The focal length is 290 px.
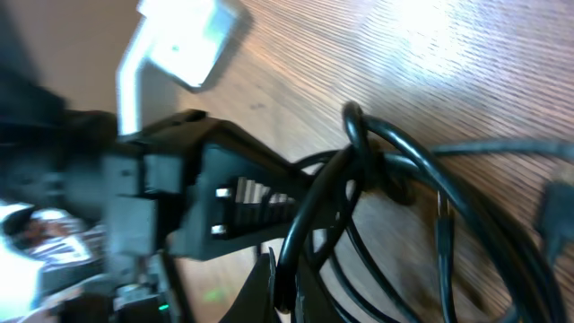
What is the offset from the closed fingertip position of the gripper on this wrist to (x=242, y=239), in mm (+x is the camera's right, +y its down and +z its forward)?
(-21, 5, 53)

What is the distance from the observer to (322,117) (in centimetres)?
23.1

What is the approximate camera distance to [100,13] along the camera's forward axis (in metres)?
0.621

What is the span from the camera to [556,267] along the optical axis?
122 millimetres

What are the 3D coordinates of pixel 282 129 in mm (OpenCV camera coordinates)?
(-2, -29, 271)

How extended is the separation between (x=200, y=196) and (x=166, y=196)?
0.017 m

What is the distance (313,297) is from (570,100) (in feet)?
0.452

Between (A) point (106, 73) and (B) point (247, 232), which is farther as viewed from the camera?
(A) point (106, 73)

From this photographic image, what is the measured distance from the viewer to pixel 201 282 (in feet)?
1.323

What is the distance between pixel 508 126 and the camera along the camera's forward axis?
5.37 inches

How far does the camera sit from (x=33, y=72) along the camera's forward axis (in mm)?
134

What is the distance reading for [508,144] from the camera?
0.136 meters

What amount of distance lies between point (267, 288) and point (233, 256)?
0.282 meters

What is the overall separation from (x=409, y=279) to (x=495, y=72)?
0.397 feet

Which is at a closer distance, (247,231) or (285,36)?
(247,231)

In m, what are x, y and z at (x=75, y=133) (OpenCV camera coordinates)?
(-0.101, -0.013, 0.139)

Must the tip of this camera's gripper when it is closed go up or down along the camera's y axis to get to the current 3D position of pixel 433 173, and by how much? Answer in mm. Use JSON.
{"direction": "up", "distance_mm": 31}

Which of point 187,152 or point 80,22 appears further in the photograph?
point 80,22

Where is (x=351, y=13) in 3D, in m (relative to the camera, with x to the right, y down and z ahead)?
(0.049, -0.108, 0.212)

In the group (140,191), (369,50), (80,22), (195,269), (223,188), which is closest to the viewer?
(140,191)

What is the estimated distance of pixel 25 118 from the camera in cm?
13.5

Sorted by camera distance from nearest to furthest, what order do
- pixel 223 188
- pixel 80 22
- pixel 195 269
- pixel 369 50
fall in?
pixel 223 188 < pixel 369 50 < pixel 195 269 < pixel 80 22

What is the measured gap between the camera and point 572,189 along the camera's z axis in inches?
4.67

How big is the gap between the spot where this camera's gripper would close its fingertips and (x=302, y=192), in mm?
59

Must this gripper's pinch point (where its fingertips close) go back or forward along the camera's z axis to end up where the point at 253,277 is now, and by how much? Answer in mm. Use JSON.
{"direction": "back", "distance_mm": 21}

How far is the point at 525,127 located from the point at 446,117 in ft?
0.116

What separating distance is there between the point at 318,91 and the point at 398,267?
0.141 m
